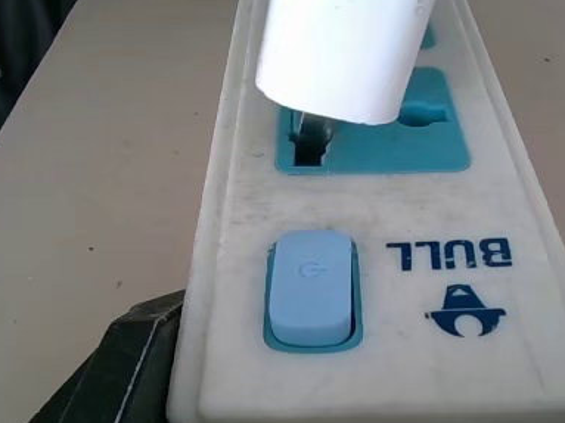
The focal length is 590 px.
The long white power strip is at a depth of 7.2cm.
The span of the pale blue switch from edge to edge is 1.1cm.
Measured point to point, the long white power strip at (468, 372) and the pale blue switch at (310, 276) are 2.4cm apart.
